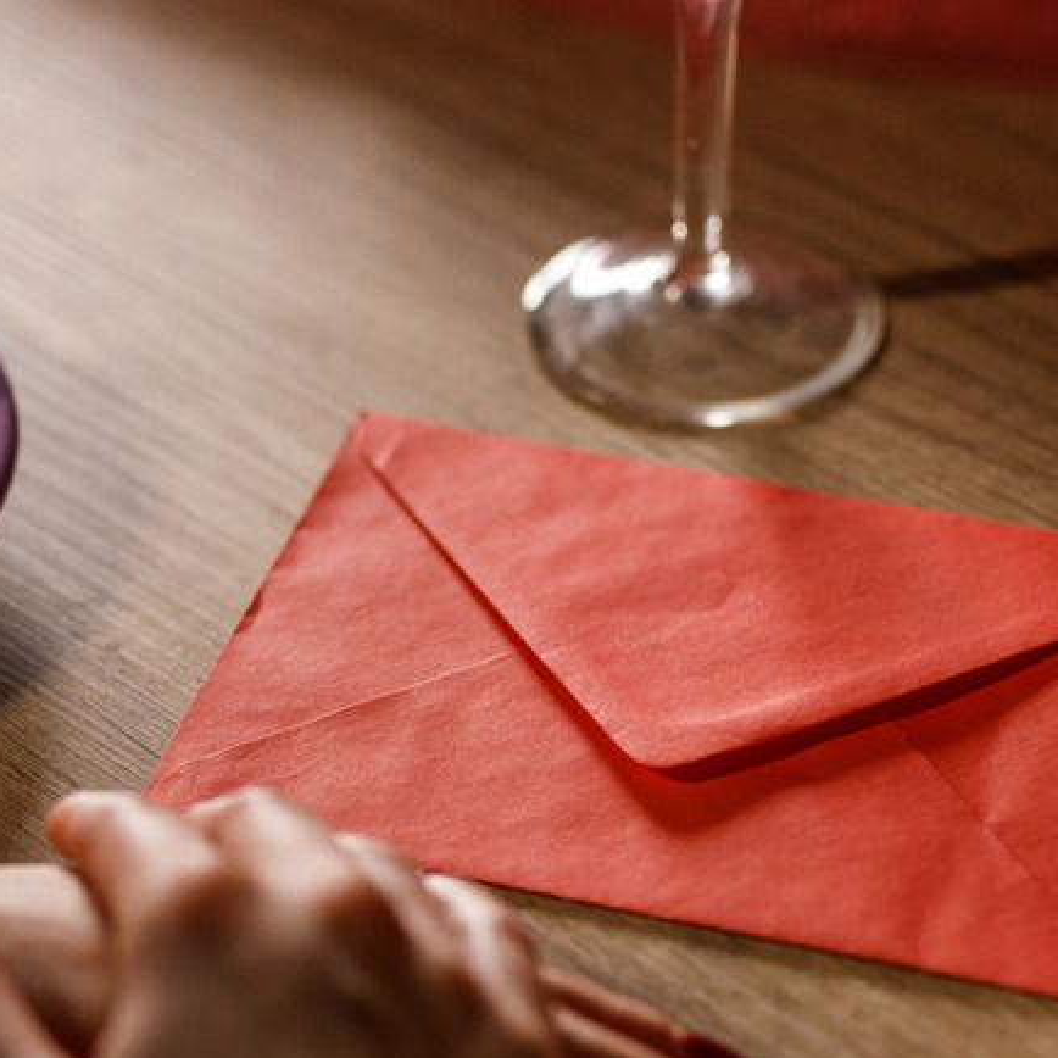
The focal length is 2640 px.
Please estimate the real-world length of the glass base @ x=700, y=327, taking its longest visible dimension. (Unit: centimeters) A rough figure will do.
8 cm.
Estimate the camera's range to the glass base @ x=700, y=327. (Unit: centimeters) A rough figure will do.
58 cm.
